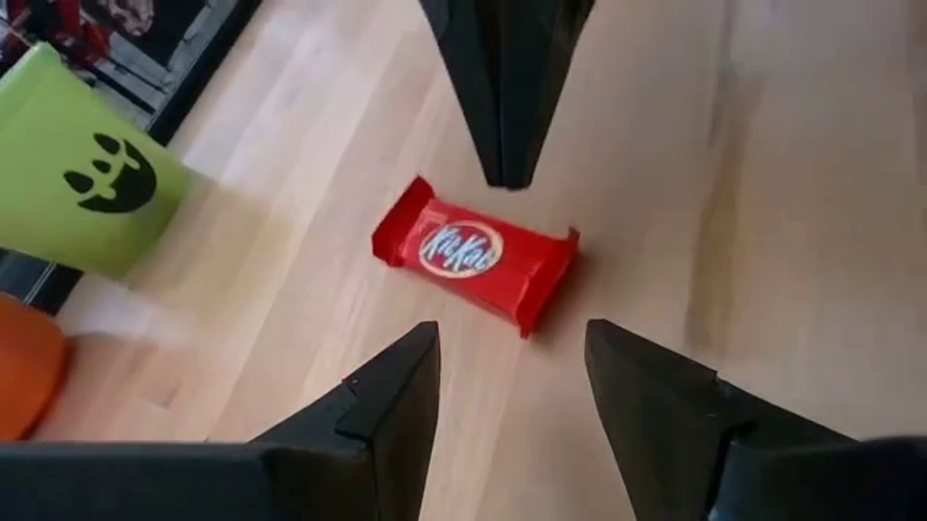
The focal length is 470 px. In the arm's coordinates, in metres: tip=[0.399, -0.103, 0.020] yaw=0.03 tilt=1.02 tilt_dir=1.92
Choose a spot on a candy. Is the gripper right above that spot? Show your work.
Candy: at (494, 261)
Spot straight below the gripper: (558, 390)
Offset right in the picture ≈ -0.013 m
Offset up in the picture ≈ 0.042 m
Picture right, in the arm's axes = (cos(yaw), sin(yaw)) = (cos(0.03), sin(0.03)) = (1.000, 0.030)
Picture up, in the arm's axes = (-sin(yaw), cos(yaw)) = (-0.030, 1.000)
Move = offset right × picture right + offset up × picture up = -0.013 × (1.000, 0.030) + 0.042 × (-0.030, 1.000) = (-0.014, 0.042) m
Goal = tip + move = (0.399, -0.103) + (-0.014, 0.042) = (0.385, -0.061) m
Distance to move = √((-0.014)² + 0.042²) = 0.044 m
Lined up (within 0.02 m)? 0.044 ≥ 0.02, so no
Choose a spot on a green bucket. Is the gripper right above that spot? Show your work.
Green bucket: at (94, 183)
Spot straight below the gripper: (558, 390)
Offset right in the picture ≈ -0.293 m
Offset up in the picture ≈ 0.179 m
Picture right, in the arm's axes = (cos(yaw), sin(yaw)) = (cos(0.03), sin(0.03)) = (1.000, 0.030)
Picture up, in the arm's axes = (-sin(yaw), cos(yaw)) = (-0.030, 1.000)
Move = offset right × picture right + offset up × picture up = -0.293 × (1.000, 0.030) + 0.179 × (-0.030, 1.000) = (-0.298, 0.170) m
Goal = tip + move = (0.399, -0.103) + (-0.298, 0.170) = (0.101, 0.067) m
Distance to move = √((-0.298)² + 0.170²) = 0.343 m
Lined up (within 0.02 m)? 0.343 ≥ 0.02, so no
